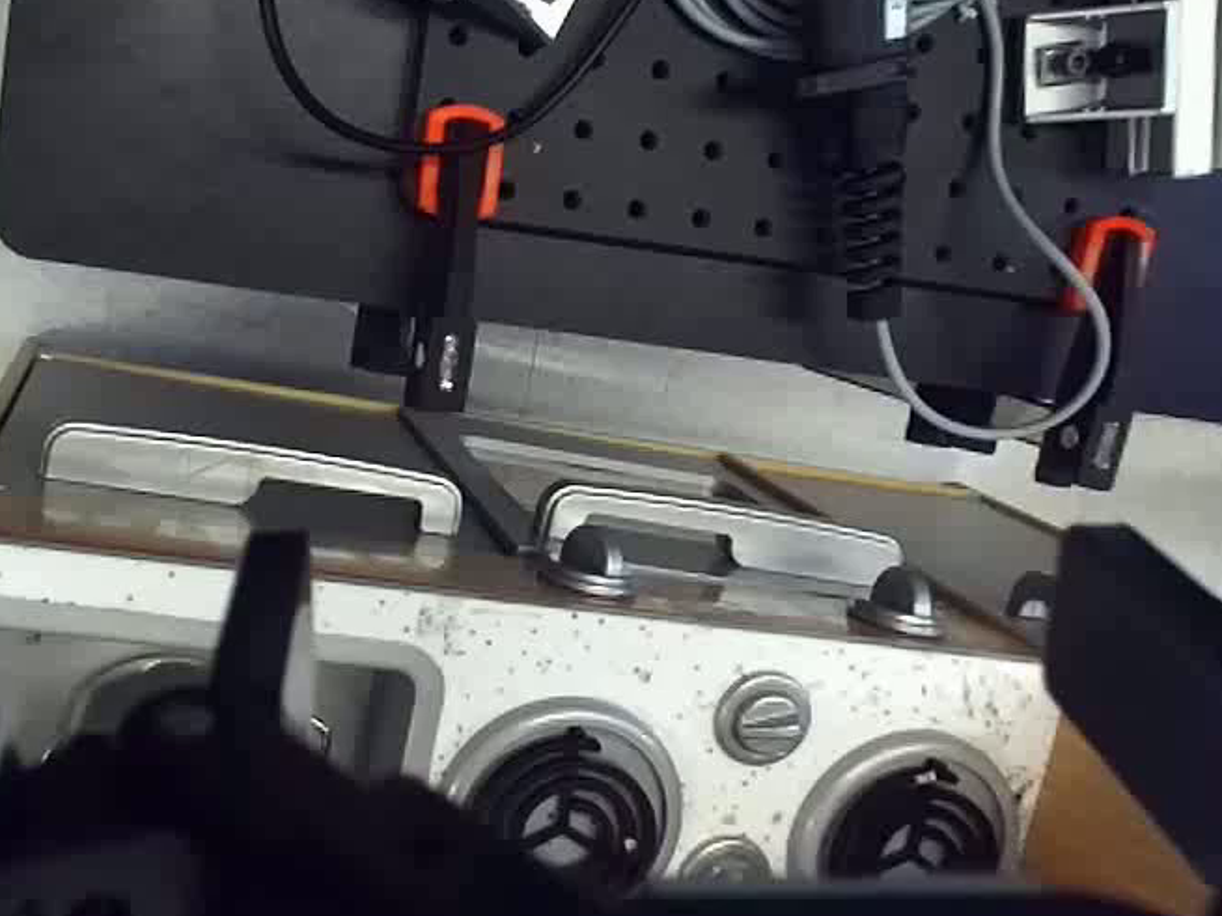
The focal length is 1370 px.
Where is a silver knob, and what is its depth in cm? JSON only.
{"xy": [762, 713], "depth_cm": 73.4}
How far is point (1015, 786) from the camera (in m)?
0.77
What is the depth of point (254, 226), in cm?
55.3
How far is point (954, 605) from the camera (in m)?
0.84
